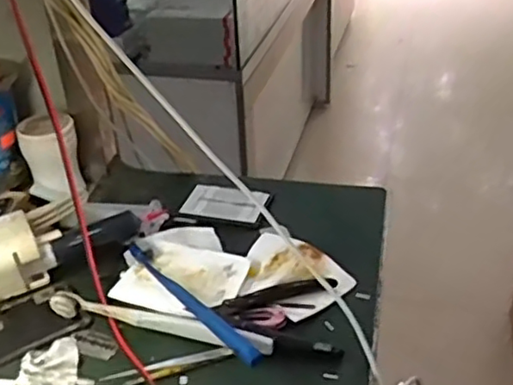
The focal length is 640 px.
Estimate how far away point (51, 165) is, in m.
0.622
